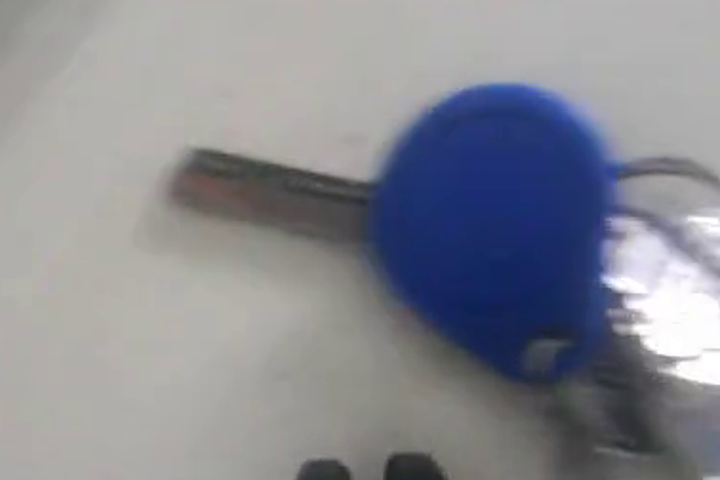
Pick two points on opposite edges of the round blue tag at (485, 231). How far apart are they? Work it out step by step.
Actual size ≈ 3.1 cm
Opposite edges: (366, 223), (603, 239)
Size in the image = √((603 − 366)² + (239 − 223)²) = 238 px
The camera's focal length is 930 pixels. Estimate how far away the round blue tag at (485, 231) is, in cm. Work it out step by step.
Distance from the camera = focal length × actual size ÷ size in the image = 930 × 3.1 ÷ 238 = 12.1 cm
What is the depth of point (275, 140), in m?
0.134
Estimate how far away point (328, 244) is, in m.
0.132
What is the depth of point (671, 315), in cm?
12.1
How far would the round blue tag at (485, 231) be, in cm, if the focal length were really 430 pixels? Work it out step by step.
Distance from the camera = focal length × actual size ÷ size in the image = 430 × 3.1 ÷ 238 = 5.6 cm
